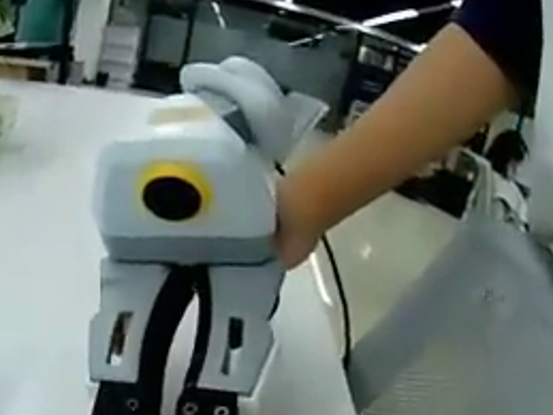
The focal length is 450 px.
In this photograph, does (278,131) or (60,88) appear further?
(60,88)

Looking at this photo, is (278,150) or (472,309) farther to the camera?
(472,309)

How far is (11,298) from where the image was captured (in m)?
0.284

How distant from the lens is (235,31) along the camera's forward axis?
5.769 m

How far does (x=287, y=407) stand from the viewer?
27.5cm

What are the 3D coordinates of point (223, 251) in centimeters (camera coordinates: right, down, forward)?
(-2.2, 1.8, 18.8)

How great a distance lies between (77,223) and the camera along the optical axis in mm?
439

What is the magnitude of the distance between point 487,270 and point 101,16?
21.019ft

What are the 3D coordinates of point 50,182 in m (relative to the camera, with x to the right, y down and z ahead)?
(-0.289, -0.038, 0.530)

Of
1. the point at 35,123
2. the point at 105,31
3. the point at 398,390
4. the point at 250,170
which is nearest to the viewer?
the point at 250,170

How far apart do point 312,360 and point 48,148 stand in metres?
0.572

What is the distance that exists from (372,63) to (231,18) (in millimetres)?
1978

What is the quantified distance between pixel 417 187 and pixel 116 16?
4.446 m

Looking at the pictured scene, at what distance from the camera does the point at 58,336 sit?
10.39 inches

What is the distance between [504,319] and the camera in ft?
0.868

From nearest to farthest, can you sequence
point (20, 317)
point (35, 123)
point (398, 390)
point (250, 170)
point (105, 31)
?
point (250, 170), point (20, 317), point (398, 390), point (35, 123), point (105, 31)

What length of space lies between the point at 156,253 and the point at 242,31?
19.952ft

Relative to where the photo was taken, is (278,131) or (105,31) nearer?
(278,131)

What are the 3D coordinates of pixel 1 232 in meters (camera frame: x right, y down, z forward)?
(-0.261, 0.019, 0.372)

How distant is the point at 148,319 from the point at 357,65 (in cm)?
624.4

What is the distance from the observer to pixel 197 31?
577.0 centimetres

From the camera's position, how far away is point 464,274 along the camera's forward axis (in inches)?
12.22

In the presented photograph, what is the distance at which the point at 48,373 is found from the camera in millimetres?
229
